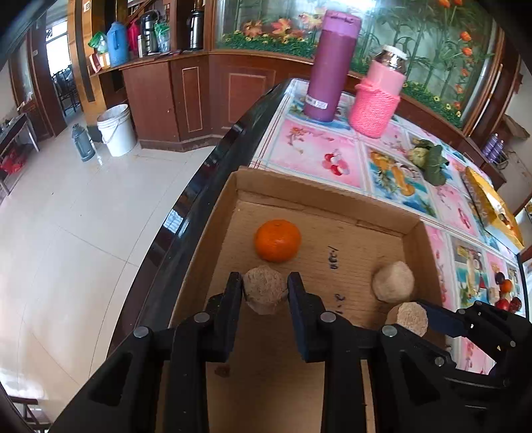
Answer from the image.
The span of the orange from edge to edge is four centimetres.
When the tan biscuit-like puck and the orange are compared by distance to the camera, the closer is the tan biscuit-like puck.
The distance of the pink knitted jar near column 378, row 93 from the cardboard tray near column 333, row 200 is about twenty-five centimetres.
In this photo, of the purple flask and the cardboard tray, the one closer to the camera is the cardboard tray.
